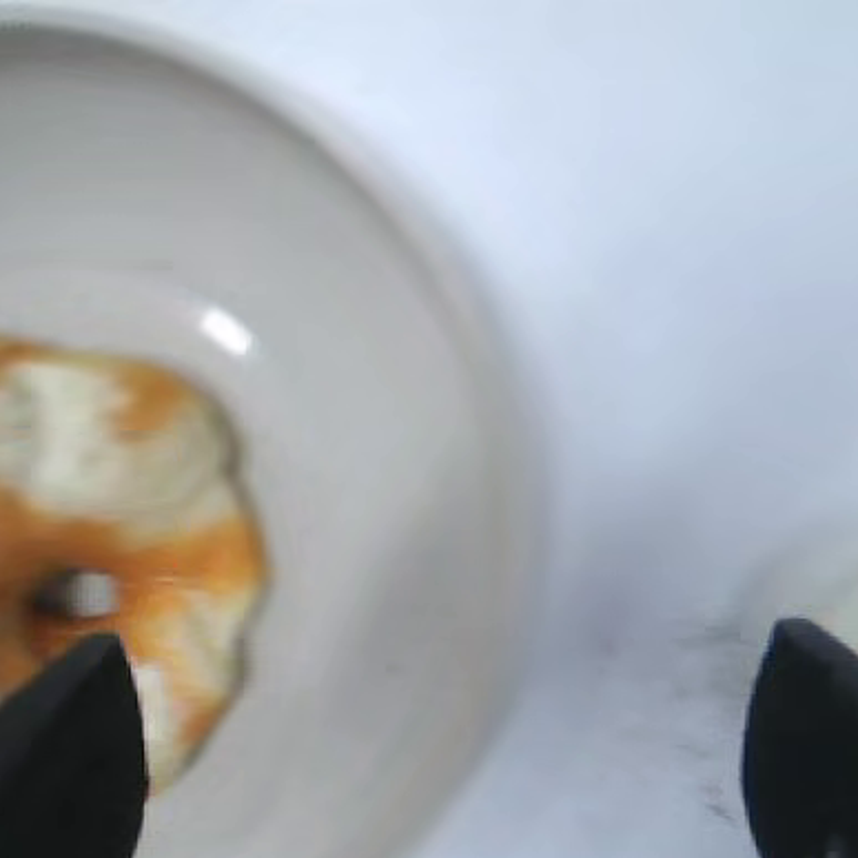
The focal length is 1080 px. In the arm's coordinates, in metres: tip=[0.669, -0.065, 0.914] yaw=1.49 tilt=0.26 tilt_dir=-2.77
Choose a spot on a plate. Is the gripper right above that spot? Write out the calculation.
Plate: pixel (437, 466)
Going straight down, the gripper lands at: (502, 513)
Gap right in the image ≈ -0.014 m
Gap up in the image ≈ 0.010 m
Image right, in the arm's axes = (cos(yaw), sin(yaw)) = (cos(1.49), sin(1.49)) = (0.081, 0.997)
Image up, in the arm's axes = (-sin(yaw), cos(yaw)) = (-0.997, 0.081)
Move = gap right × image right + gap up × image up = -0.014 × (0.081, 0.997) + 0.010 × (-0.997, 0.081) = (-0.011, -0.013) m
New position = tip + move = (0.669, -0.065) + (-0.011, -0.013) = (0.658, -0.078) m
Length of the move = √((-0.011)² + (-0.013)²) = 0.017 m
Lined up (within 0.02 m)? 0.017 < 0.02, so yes
